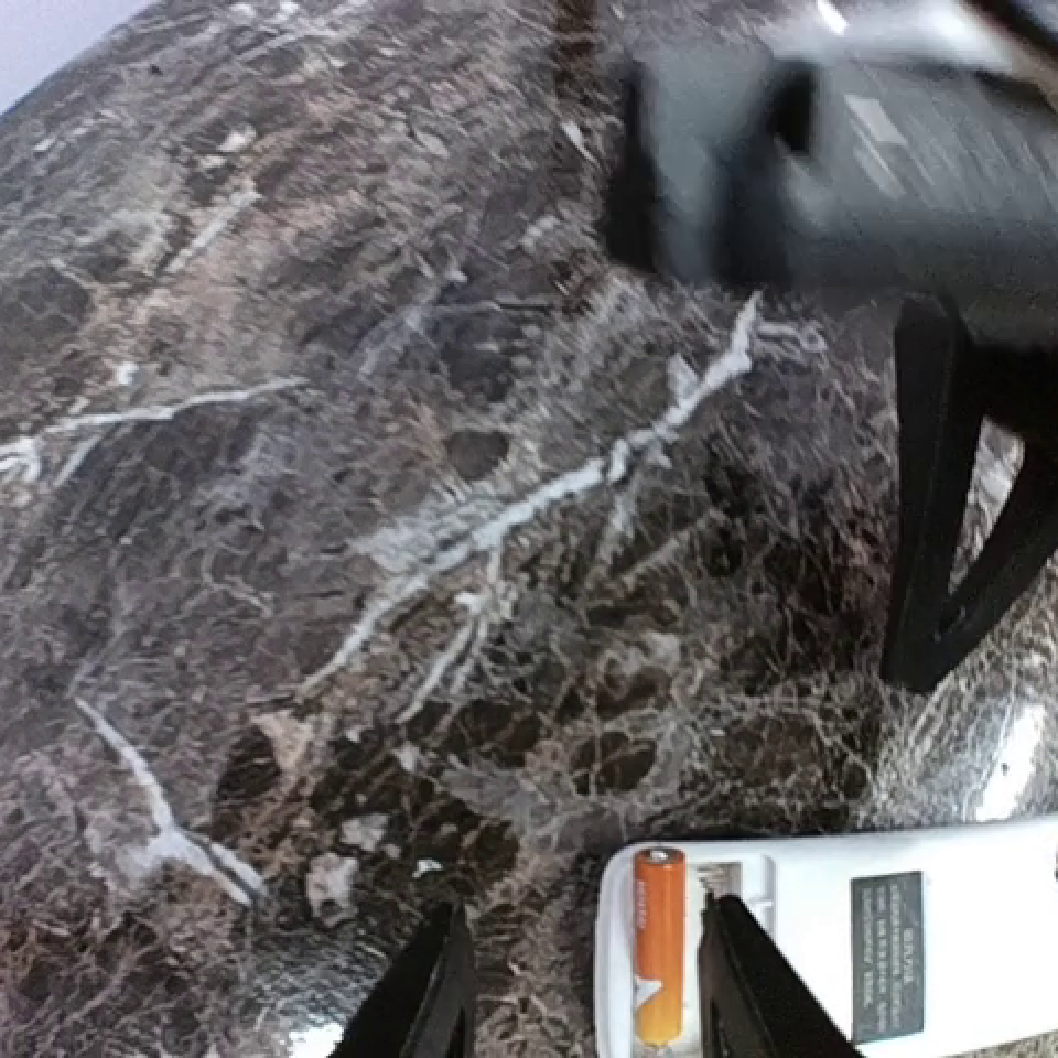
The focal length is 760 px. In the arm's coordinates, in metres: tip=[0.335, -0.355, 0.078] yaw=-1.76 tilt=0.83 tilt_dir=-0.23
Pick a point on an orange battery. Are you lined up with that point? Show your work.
Orange battery: at (660, 869)
Where the gripper would land if lowered straight down: (573, 898)
Offset right in the picture: about 0.016 m
Offset up in the picture: about 0.006 m
Picture right, in the arm's axes = (cos(yaw), sin(yaw)) = (cos(-1.76), sin(-1.76)) = (-0.188, -0.982)
Picture up, in the arm's axes = (-sin(yaw), cos(yaw)) = (0.982, -0.188)
Move = offset right * picture right + offset up * picture up = 0.016 * (-0.188, -0.982) + 0.006 * (0.982, -0.188) = (0.003, -0.017) m
Goal = tip + move = (0.335, -0.355) + (0.003, -0.017) = (0.338, -0.372) m
Length of the move = sqrt(0.003^2 + (-0.017)^2) = 0.017 m
Lined up (within 0.02 m)? 0.017 < 0.02, so yes
